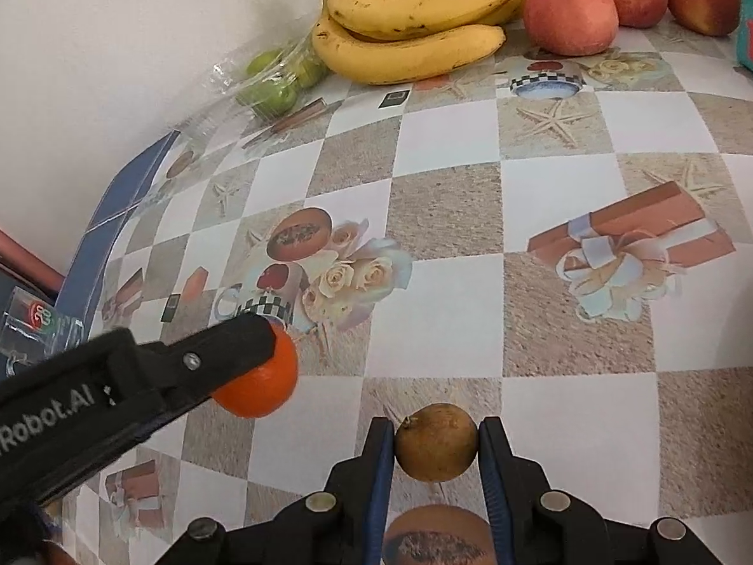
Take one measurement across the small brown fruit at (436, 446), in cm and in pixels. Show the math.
Real span ≈ 2.5 cm
Edge pixels: (436, 403), (436, 481)
Span in pixels = 481 - 403 = 78 px
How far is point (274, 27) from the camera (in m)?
0.326
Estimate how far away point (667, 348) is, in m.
0.142
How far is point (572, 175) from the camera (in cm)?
18.6
